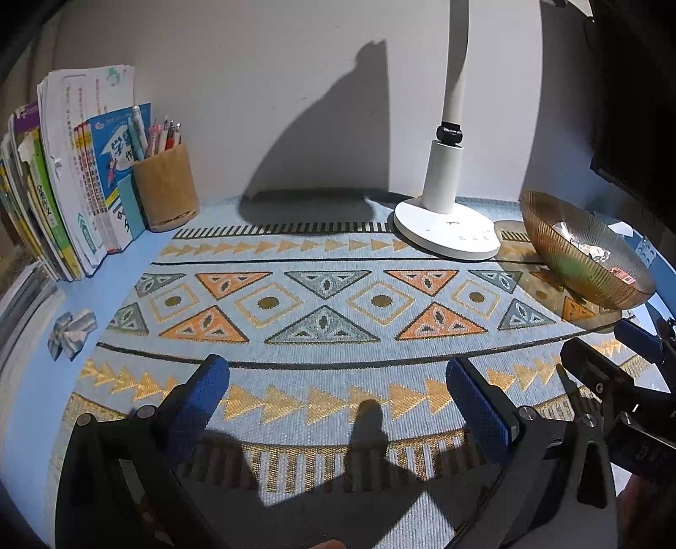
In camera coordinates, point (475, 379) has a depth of 82 millimetres.
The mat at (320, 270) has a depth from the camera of 258 millimetres.
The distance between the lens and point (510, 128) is 310 millimetres.
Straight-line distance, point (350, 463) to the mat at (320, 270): 180 millimetres.
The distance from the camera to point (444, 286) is 241 millimetres.
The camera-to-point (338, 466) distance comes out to 119 millimetres.
